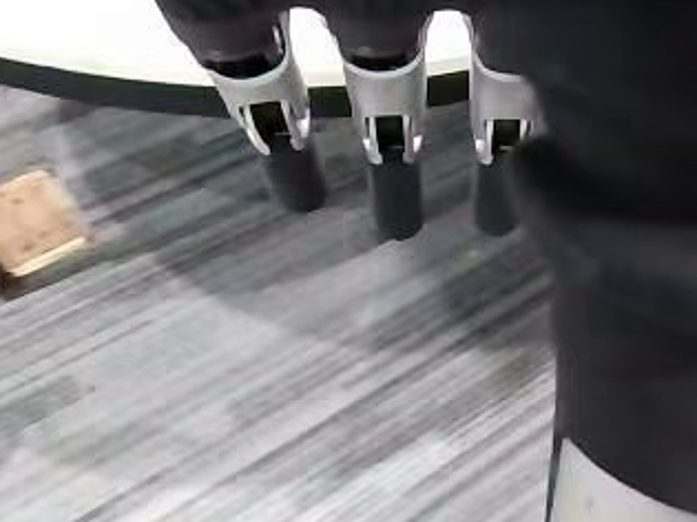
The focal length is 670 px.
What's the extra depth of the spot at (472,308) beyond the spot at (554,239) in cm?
about 62.9 centimetres
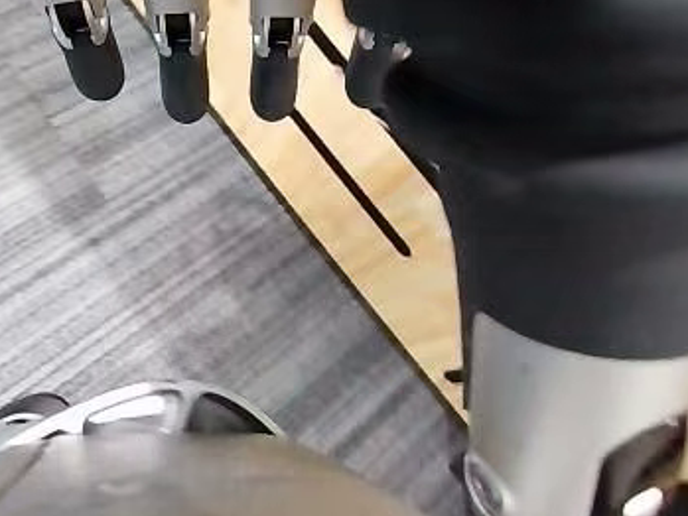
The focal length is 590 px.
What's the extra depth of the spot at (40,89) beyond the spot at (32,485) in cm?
about 47.5 centimetres
